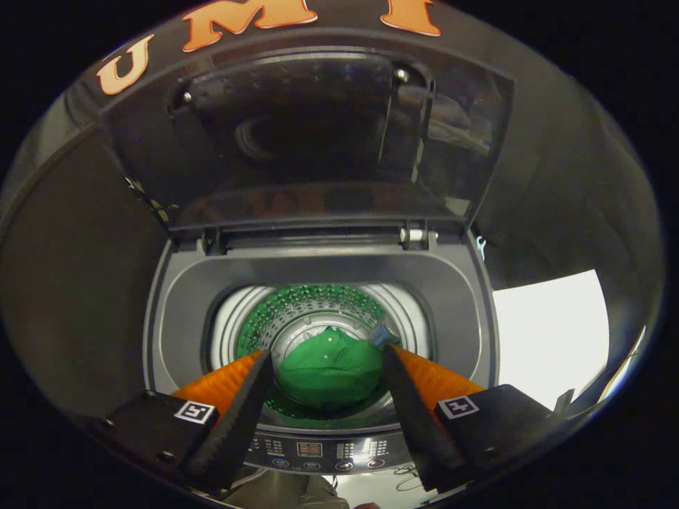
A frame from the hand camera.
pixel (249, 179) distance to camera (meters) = 0.24
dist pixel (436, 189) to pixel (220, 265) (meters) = 0.30
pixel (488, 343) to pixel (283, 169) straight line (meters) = 0.34
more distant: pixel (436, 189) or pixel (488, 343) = pixel (436, 189)
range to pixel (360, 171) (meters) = 0.25
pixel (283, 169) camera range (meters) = 0.24
